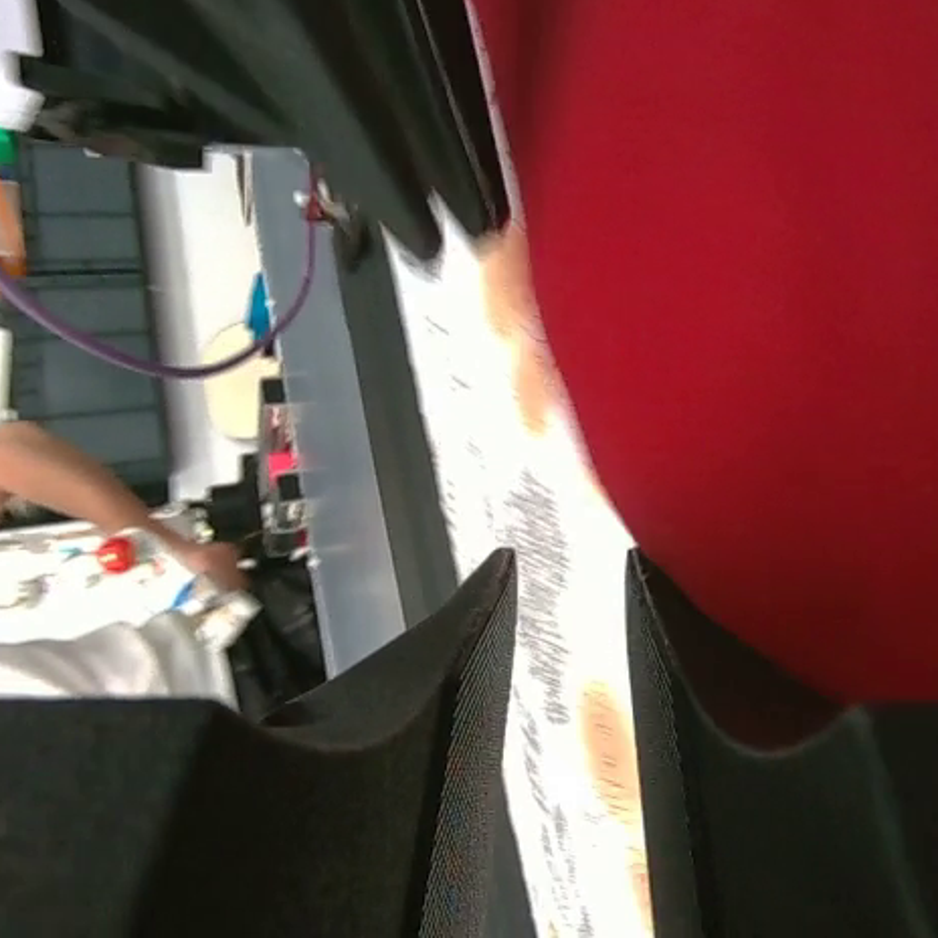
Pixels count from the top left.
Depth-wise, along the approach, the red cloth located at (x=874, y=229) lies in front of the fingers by 2.0 cm.
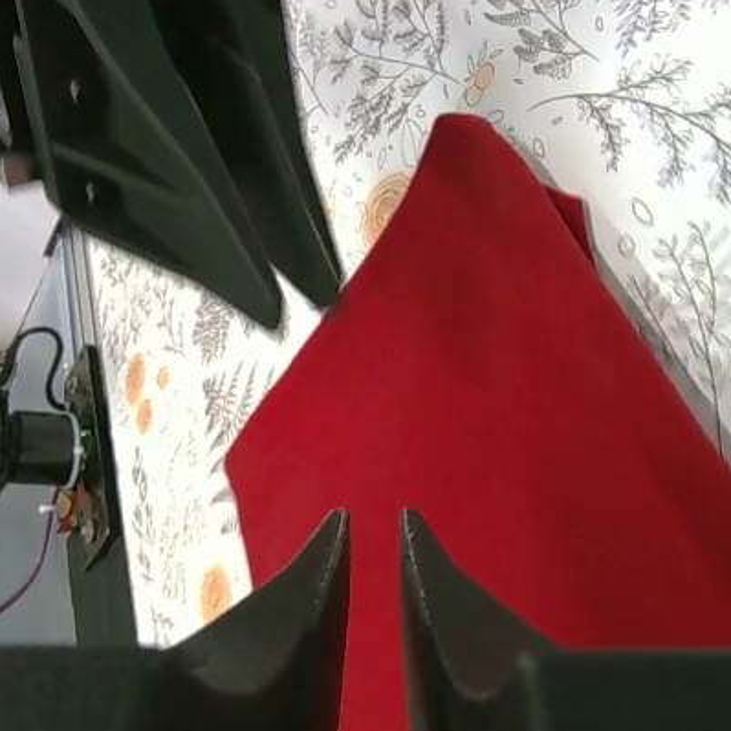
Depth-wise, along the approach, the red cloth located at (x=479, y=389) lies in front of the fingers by 9.4 cm.
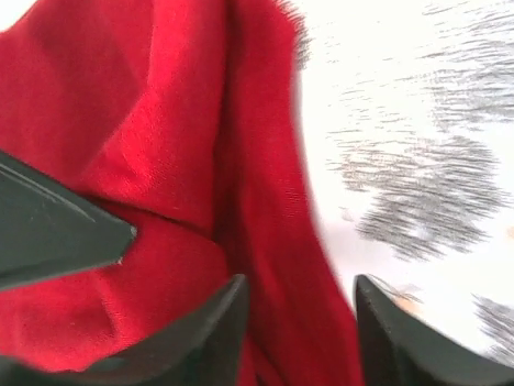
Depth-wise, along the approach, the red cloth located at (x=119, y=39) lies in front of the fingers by 8.1 cm.
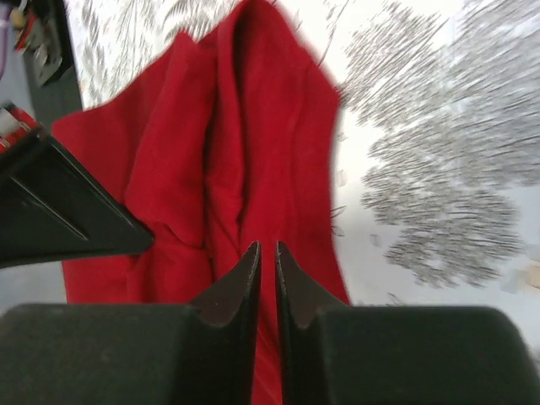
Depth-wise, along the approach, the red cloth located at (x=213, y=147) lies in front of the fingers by 6.5 cm.
